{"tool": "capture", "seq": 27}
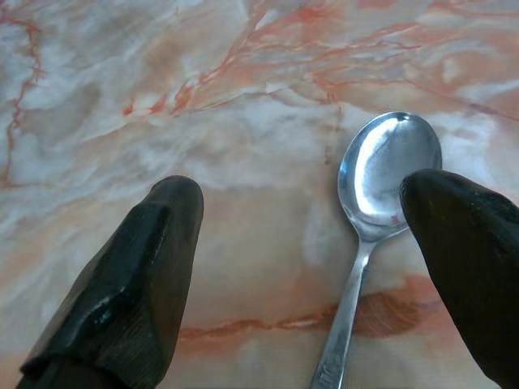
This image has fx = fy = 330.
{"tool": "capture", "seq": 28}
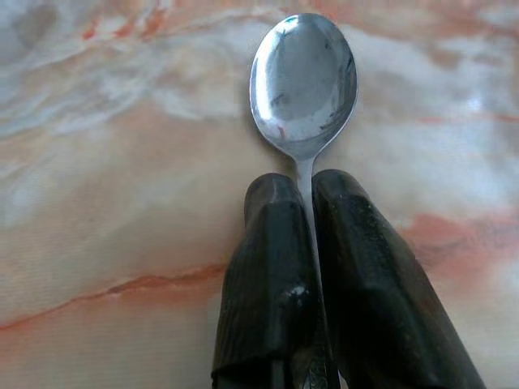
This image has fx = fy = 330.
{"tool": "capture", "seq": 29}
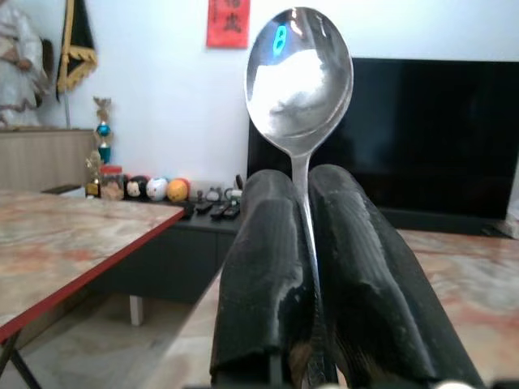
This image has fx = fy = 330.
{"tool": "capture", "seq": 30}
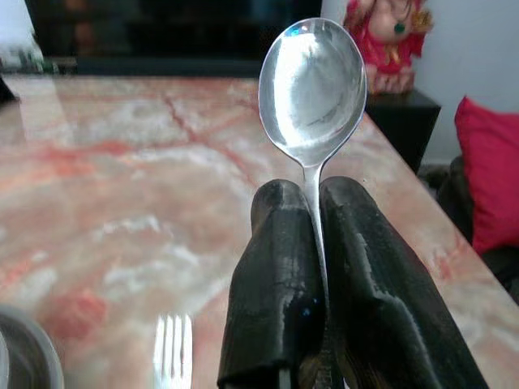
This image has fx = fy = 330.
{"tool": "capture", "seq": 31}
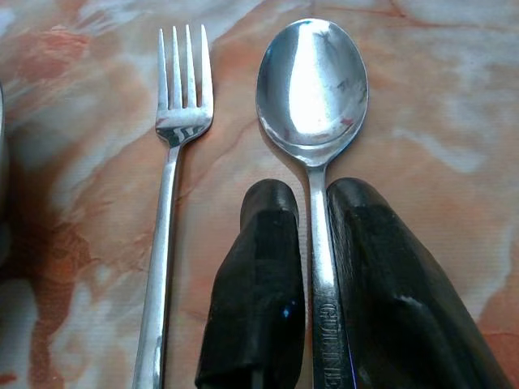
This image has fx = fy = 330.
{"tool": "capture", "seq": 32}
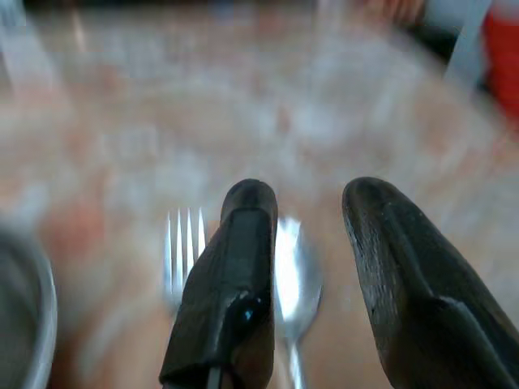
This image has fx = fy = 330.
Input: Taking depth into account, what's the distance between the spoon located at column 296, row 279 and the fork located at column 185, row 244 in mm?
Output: 63 millimeters
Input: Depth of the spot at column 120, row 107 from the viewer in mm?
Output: 294 millimeters
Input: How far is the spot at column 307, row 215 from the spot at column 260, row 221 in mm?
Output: 125 millimeters
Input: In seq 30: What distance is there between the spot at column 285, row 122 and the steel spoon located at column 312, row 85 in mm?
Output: 17 millimeters
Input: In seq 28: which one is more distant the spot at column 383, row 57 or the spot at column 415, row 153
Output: The spot at column 383, row 57
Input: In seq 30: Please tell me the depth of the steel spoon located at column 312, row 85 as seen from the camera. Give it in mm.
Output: 122 millimeters
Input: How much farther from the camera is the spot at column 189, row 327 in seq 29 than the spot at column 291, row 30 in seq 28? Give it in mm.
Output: 255 millimeters
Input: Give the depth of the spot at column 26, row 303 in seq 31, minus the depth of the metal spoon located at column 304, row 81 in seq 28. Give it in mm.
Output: -29 millimeters
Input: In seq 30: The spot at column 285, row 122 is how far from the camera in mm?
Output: 124 millimeters
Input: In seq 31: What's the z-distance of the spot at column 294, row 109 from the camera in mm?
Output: 131 millimeters
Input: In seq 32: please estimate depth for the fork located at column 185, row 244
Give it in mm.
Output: 178 millimeters
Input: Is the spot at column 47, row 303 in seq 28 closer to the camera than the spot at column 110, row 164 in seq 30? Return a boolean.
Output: True
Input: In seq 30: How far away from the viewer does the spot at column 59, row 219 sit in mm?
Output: 327 millimeters
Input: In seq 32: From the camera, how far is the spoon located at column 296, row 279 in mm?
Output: 162 millimeters
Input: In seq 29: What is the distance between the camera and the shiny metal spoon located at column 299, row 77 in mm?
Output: 111 millimeters
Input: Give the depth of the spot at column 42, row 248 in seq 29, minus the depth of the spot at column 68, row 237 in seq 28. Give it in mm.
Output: 487 millimeters
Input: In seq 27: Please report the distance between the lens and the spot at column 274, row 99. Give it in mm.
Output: 207 millimeters
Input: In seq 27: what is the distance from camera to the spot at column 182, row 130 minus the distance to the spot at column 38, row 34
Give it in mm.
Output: -149 millimeters
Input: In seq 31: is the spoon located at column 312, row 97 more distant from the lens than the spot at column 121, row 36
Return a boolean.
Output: False
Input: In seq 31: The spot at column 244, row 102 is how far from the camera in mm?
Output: 137 millimeters
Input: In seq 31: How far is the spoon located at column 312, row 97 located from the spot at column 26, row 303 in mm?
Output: 124 millimeters
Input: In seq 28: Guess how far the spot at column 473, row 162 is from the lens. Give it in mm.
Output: 113 millimeters
